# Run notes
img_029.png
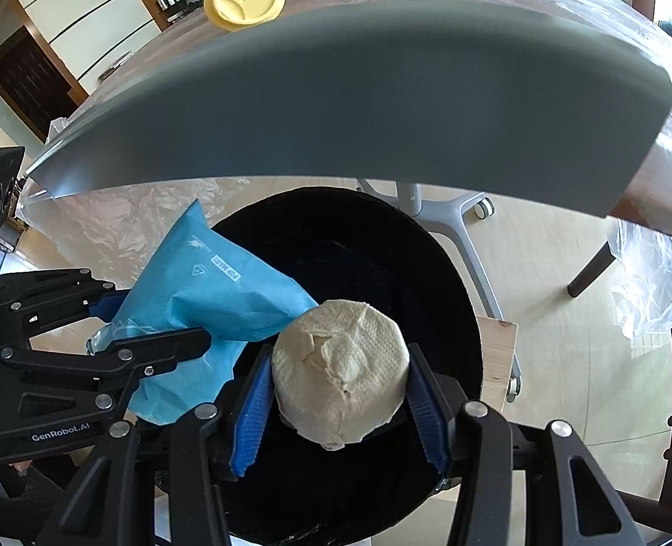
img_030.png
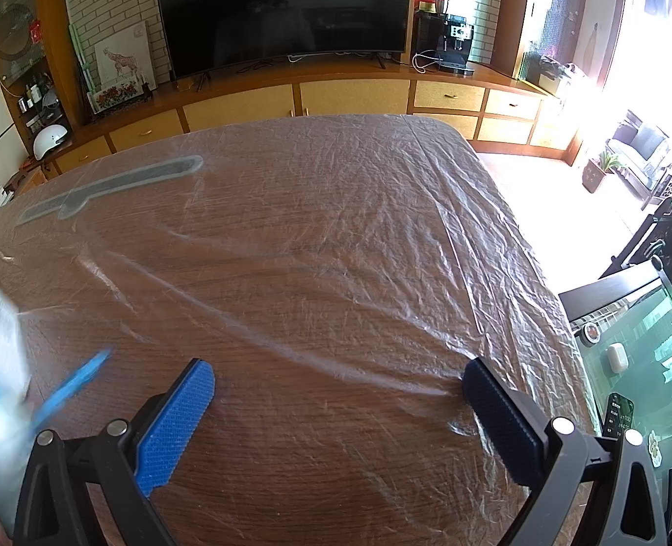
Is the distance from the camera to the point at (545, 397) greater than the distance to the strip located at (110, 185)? No
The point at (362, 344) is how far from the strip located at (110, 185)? 0.248 m
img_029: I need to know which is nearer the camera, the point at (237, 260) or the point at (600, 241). The point at (237, 260)
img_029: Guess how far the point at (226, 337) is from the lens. 0.144 m
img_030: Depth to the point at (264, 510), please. 0.080 m
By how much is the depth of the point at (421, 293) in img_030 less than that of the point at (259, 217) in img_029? 0.098 m
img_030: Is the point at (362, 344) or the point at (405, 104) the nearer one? The point at (362, 344)
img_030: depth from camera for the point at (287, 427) 0.100 m
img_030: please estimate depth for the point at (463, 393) 0.105 m
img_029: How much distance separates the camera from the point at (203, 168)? 0.076 m
